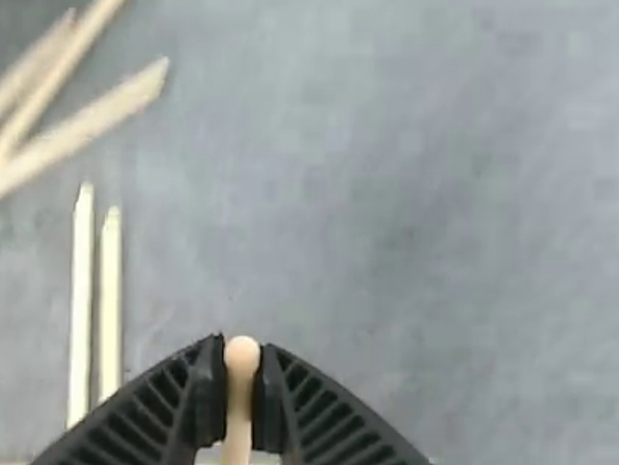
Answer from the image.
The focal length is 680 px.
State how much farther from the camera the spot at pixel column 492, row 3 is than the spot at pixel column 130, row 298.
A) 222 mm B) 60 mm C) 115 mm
B) 60 mm

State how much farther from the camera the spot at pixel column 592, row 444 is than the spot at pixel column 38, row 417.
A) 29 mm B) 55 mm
B) 55 mm

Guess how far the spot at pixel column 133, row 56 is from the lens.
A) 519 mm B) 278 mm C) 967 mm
B) 278 mm

